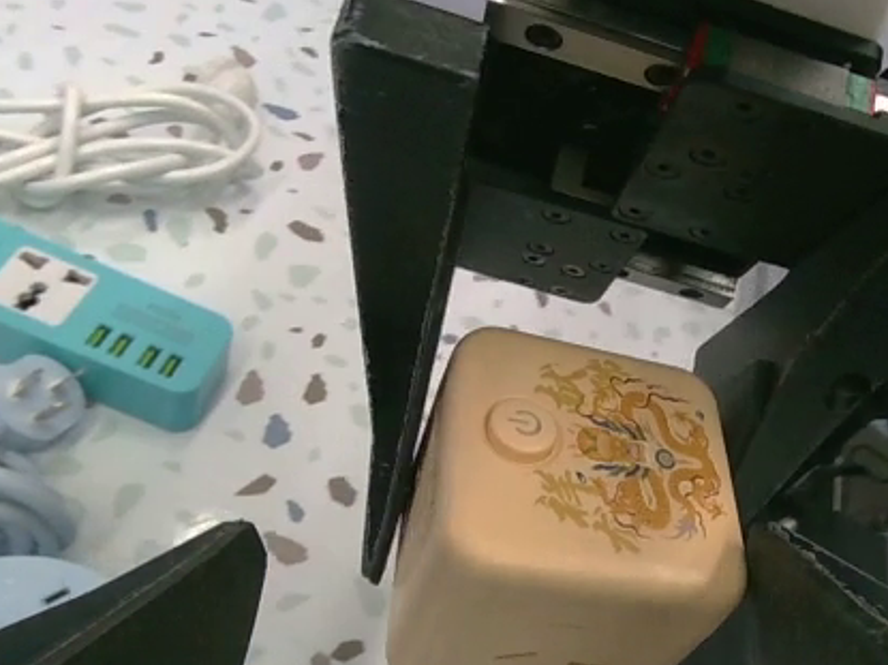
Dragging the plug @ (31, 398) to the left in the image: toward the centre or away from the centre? away from the centre
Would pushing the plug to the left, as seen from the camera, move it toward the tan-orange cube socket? no
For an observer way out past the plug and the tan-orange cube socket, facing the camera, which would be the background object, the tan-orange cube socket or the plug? the tan-orange cube socket
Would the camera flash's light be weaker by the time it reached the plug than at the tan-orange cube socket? yes
